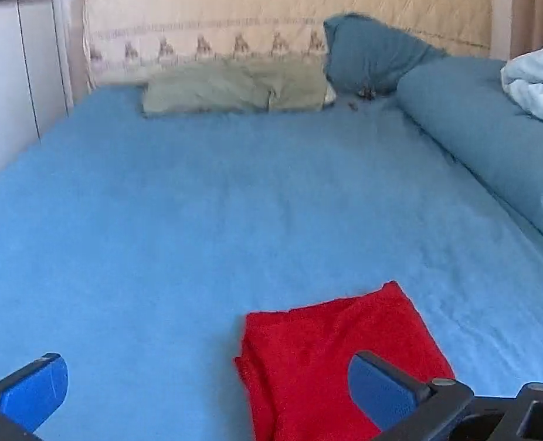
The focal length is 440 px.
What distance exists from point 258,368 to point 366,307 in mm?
167

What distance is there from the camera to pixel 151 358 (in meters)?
0.45

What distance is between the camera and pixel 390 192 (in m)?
0.86

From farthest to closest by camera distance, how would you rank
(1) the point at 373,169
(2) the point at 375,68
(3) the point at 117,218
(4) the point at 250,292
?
1. (2) the point at 375,68
2. (1) the point at 373,169
3. (3) the point at 117,218
4. (4) the point at 250,292

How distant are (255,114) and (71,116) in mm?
608

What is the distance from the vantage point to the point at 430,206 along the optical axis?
80.9 centimetres

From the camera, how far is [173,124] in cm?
125.1

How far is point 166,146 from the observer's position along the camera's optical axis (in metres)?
1.07

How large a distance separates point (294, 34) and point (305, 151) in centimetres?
86.3

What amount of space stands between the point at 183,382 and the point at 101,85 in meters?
1.57

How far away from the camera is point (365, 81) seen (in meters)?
1.60

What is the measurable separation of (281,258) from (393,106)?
1.01 metres

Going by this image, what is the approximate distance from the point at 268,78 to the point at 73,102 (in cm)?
98.9

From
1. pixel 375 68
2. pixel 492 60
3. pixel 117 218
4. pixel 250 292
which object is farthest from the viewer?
pixel 375 68

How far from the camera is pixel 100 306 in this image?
0.52 metres

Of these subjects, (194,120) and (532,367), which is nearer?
(532,367)

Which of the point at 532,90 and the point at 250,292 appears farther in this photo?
the point at 532,90

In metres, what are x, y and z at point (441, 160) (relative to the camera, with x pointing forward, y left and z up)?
(1.020, -0.427, 0.153)

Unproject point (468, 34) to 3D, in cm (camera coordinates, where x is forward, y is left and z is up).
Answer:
(170.2, -91.5, 84.5)

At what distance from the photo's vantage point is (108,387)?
40.7 cm

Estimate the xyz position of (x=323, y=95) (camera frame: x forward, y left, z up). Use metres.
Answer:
(1.416, -0.183, 0.417)

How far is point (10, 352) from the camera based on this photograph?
0.43m
